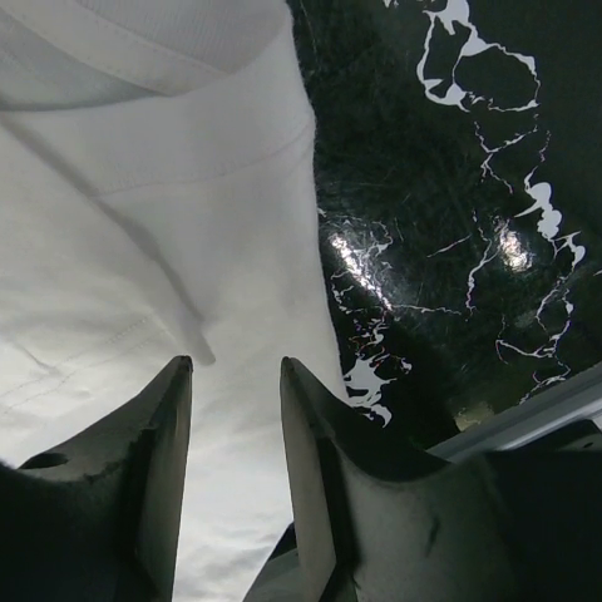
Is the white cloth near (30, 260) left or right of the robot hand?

Left

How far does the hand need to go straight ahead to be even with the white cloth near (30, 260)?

Roughly 0.6 in

